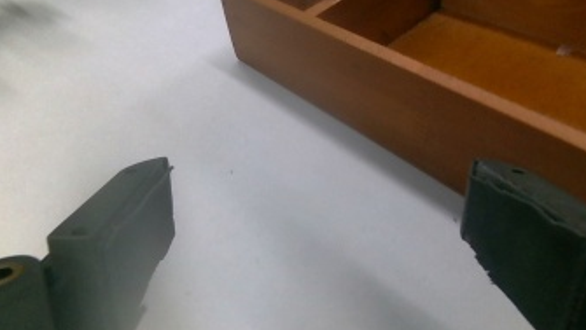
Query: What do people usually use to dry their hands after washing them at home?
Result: A towel
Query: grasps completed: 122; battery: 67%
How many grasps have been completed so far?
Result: 122 grasps have been completed.
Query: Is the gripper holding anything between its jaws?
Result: No, there is nothing held between the jaws.
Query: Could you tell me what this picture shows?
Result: A robot gripper's two dark jaws are open above a pale surface, with part of a brown wooden box with compartments at the upper right.
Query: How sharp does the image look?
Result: Somewhat soft and grainy
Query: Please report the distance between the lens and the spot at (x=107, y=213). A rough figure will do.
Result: 70 mm.
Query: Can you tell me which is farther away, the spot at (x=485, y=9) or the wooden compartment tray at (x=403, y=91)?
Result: The spot at (x=485, y=9).
